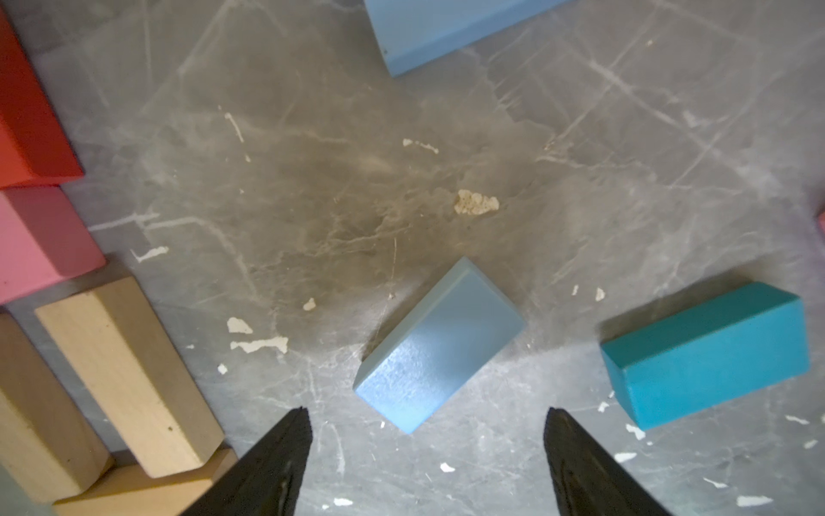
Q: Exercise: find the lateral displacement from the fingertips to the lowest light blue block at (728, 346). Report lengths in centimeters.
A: About 10.5 cm to the right.
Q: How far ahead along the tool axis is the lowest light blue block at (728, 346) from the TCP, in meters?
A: Approx. 0.015 m.
